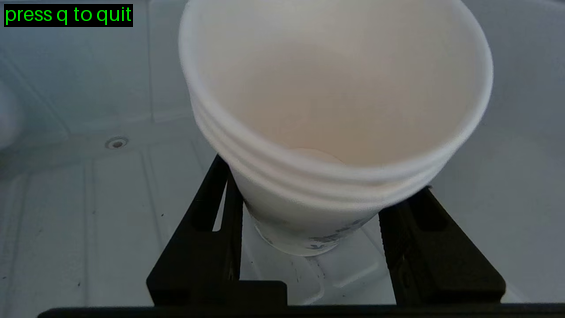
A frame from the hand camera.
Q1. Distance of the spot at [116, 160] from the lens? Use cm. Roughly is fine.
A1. About 18 centimeters.

